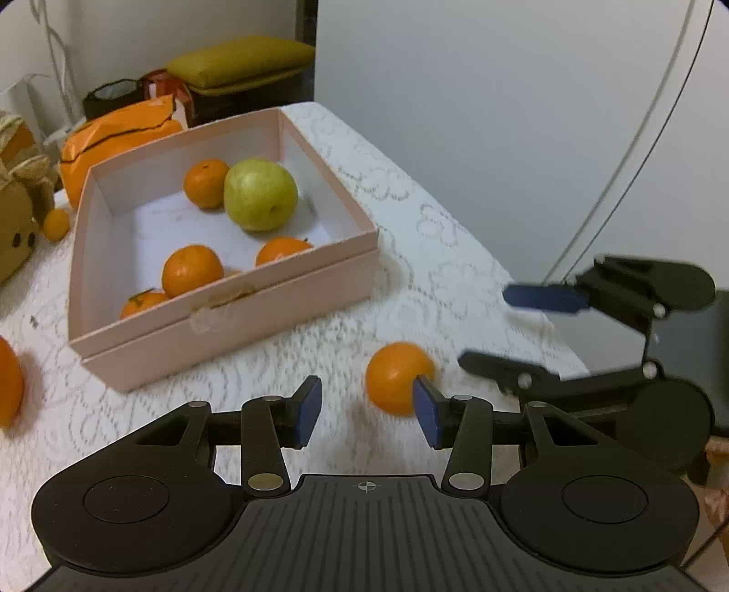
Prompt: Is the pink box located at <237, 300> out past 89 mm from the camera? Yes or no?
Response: Yes

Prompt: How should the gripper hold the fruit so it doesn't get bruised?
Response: Gently, with light, even pressure.

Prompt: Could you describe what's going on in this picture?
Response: A black gripper is reaching over a pale patterned tabletop toward a round orange fruit. Beside it is an open pinkish box holding a green fruit and several orange ones. Other items, including an orange bag and a yellow cushion-like object, sit in the background.

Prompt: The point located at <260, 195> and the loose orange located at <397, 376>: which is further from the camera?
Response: point located at <260, 195>

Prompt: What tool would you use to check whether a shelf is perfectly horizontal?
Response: A spirit level.

